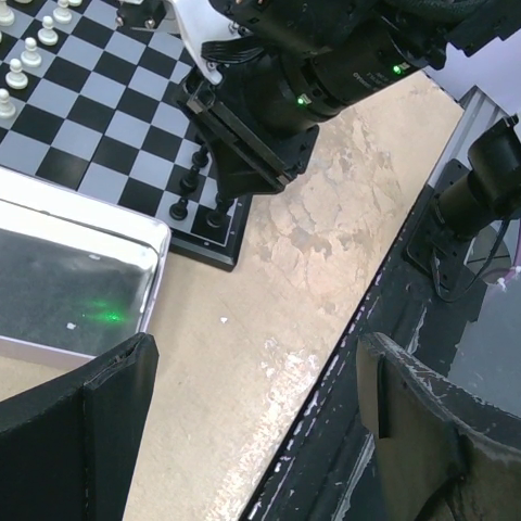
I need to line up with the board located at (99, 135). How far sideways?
From here, 6.1 inches to the left.
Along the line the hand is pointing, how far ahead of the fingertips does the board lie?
Still 10.7 inches.
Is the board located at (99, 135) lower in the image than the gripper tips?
No.
